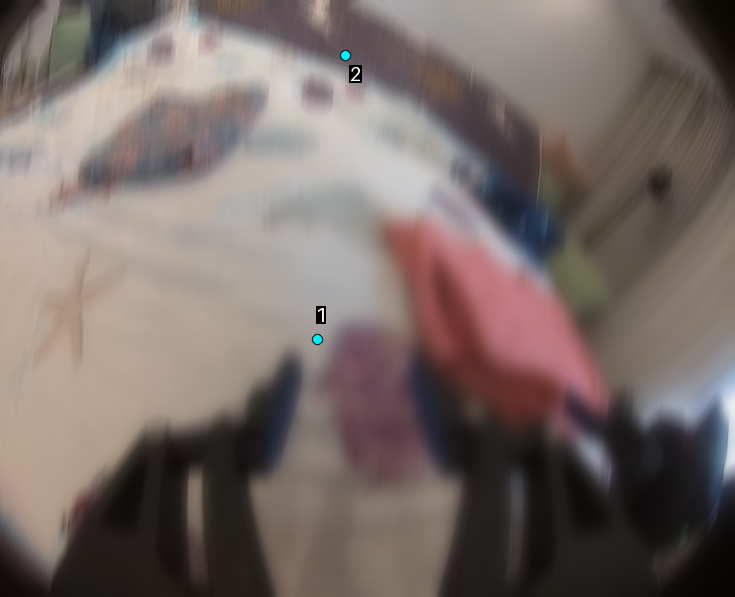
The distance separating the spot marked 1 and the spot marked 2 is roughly 107.5 centimetres.
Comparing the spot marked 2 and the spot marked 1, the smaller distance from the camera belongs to the spot marked 1.
